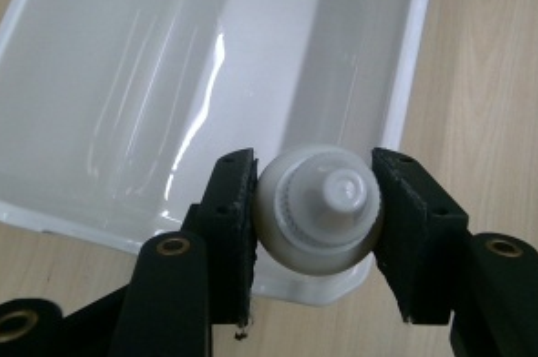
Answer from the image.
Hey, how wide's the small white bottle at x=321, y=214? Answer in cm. 2.8
